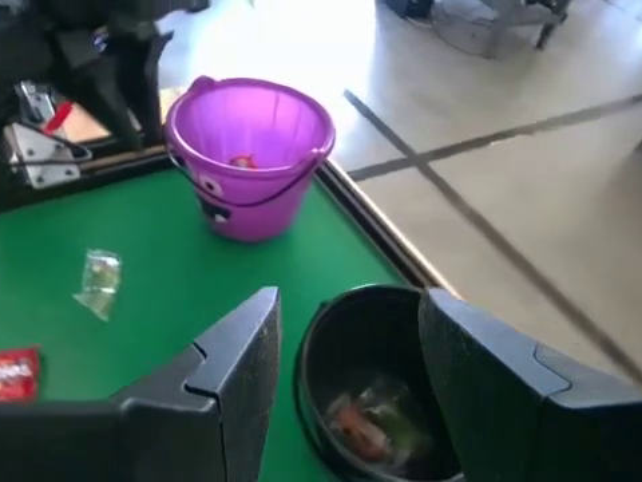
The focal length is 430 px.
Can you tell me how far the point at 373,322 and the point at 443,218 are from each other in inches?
60.50

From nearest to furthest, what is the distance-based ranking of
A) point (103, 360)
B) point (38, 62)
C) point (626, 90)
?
point (38, 62), point (103, 360), point (626, 90)

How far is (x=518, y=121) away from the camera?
2463 millimetres

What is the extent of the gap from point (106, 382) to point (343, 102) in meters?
2.178

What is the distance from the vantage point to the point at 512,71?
289.7 centimetres

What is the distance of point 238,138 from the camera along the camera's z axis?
52.5 centimetres

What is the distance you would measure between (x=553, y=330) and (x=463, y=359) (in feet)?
5.459

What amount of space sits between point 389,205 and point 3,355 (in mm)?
1573

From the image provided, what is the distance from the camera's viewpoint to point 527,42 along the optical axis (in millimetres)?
3327

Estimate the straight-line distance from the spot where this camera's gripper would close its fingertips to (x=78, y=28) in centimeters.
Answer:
27.0

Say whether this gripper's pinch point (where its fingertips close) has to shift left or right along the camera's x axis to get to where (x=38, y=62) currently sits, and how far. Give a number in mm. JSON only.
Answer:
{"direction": "left", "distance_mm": 176}

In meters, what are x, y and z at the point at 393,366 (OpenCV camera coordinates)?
(0.067, 0.114, 0.401)

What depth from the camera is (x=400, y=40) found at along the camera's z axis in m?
3.001

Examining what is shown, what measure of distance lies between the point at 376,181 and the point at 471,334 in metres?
1.876

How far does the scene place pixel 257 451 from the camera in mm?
83

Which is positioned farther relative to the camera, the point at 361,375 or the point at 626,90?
the point at 626,90

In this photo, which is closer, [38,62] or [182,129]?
[38,62]

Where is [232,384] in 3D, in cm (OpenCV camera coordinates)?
(-1.3, 2.1, 6.4)

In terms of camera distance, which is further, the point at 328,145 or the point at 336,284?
the point at 336,284

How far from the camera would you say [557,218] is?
1.934 m

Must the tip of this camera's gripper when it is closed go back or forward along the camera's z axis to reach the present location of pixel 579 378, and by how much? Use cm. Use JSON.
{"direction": "back", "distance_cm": 4.5}

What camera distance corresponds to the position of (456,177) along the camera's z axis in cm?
202.5

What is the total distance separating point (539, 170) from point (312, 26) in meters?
1.806

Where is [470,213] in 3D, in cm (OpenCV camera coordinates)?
(64.0, -11.8, 186.9)

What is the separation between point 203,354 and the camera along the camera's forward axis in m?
0.071

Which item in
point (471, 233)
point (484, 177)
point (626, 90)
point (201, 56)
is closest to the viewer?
point (471, 233)

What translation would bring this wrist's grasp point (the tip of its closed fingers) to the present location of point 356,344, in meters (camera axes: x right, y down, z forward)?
(0.021, 0.073, 0.273)
